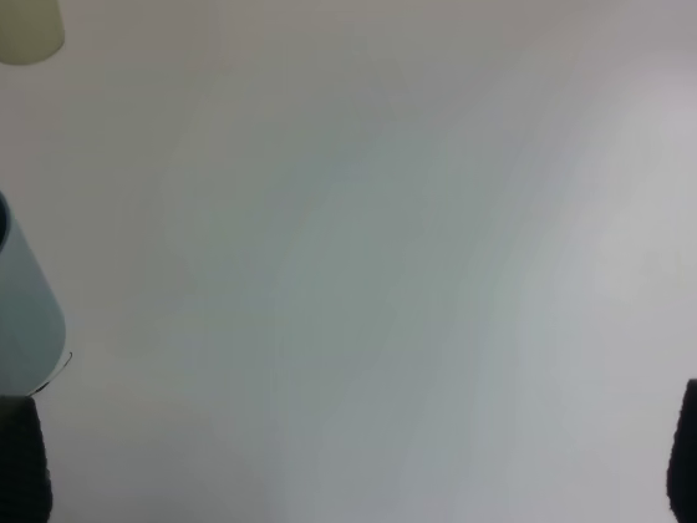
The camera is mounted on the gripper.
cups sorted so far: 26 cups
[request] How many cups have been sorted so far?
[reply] So far, 26 cups have been sorted.
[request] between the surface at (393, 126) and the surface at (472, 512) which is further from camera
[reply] Probably the surface at (393, 126).
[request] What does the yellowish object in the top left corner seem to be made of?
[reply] It looks like it is made of smooth plastic.
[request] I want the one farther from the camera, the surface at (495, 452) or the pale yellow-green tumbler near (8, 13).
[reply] The pale yellow-green tumbler near (8, 13) lies farther out.
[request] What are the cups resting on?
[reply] They are resting on a plain, pale surface.
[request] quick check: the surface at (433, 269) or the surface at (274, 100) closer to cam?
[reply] The surface at (433, 269), by the look of it.
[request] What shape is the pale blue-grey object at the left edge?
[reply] It has a rounded, cup-like shape with a round opening.
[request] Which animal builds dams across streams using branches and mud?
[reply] A beaver
